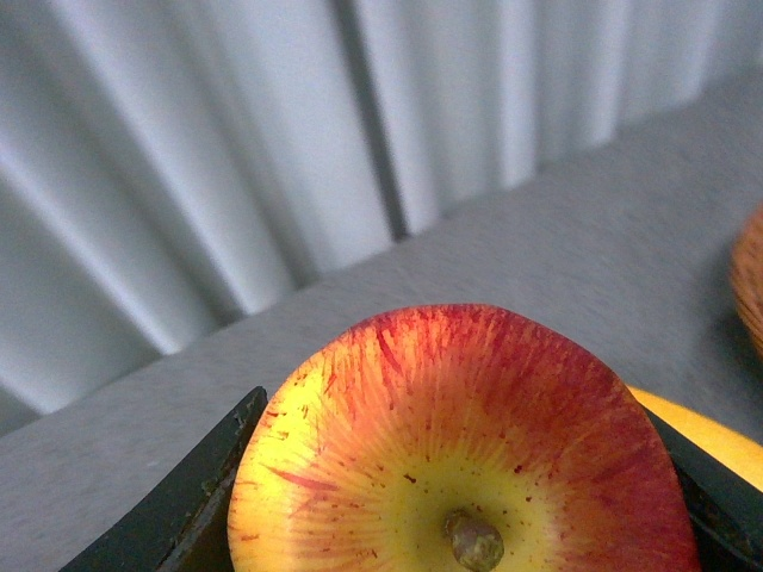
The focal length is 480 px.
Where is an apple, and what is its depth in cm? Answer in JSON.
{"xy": [465, 441], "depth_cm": 6.6}
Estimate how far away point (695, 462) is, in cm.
7.4
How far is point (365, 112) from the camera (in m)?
0.39
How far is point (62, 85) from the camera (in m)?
0.31
